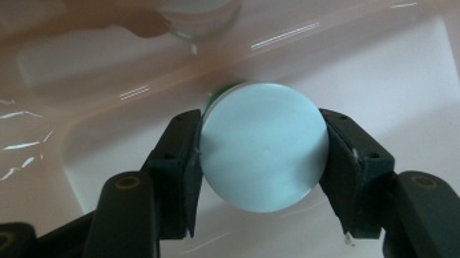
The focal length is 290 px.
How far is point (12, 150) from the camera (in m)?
0.13
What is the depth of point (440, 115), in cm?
15.4
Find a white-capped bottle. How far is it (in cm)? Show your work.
Pixel: (262, 145)
Edges: (200, 147), (329, 147)
Size in the image = 329 - 200 = 129 px
Real size: about 4.0 cm
Depth = focal length * real size / size in the image = 290 * 4.0 / 129 = 9.0 cm
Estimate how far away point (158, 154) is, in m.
0.07
